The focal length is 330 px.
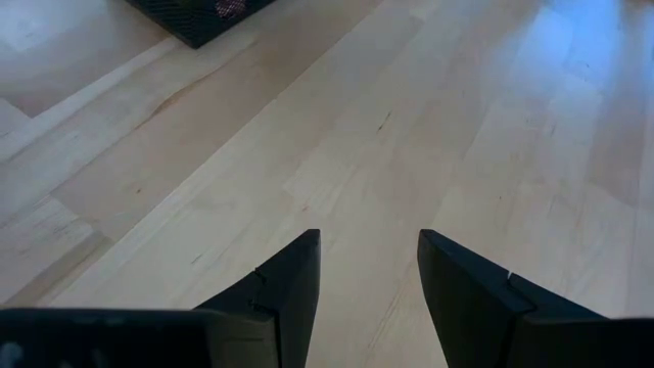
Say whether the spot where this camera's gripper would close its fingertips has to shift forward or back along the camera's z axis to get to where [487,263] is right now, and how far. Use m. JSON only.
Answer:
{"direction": "back", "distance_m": 0.032}

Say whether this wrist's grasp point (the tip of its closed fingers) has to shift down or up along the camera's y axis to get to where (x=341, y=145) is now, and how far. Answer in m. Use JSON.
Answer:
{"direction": "up", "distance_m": 0.049}

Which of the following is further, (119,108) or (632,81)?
(632,81)

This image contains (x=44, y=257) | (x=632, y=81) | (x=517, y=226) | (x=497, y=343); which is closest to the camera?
(x=497, y=343)

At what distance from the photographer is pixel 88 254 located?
0.544 ft

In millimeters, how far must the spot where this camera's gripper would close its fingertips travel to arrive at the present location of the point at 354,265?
89

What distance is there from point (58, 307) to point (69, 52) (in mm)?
167

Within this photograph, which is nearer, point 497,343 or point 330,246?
point 497,343

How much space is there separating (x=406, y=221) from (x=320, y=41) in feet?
0.55

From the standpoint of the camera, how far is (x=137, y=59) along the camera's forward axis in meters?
0.23

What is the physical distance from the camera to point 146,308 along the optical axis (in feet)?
0.53

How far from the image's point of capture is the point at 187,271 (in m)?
0.17

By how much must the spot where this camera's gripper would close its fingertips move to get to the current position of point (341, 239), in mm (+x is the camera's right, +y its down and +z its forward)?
(-3, 12, 91)

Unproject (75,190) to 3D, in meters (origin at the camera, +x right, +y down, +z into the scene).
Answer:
(-0.139, 0.001, 0.178)

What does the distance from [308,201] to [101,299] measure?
4.62 inches

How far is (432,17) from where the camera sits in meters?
0.33

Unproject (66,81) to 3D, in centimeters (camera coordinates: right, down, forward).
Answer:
(-16.7, -6.8, 20.8)

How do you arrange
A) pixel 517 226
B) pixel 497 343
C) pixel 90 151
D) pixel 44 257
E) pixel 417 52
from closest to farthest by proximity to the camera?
pixel 497 343 < pixel 44 257 < pixel 90 151 < pixel 517 226 < pixel 417 52

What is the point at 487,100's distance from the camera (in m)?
0.29

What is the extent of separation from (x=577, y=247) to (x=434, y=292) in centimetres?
21.7

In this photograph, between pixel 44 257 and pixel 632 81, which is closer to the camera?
pixel 44 257

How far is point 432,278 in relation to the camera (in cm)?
8.8

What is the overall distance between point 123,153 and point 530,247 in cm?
27.2

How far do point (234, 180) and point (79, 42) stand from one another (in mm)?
150

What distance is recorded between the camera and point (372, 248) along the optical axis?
0.663 feet

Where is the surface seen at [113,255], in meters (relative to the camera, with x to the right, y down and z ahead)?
(-0.111, 0.034, 0.168)

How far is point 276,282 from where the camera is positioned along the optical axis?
69 millimetres
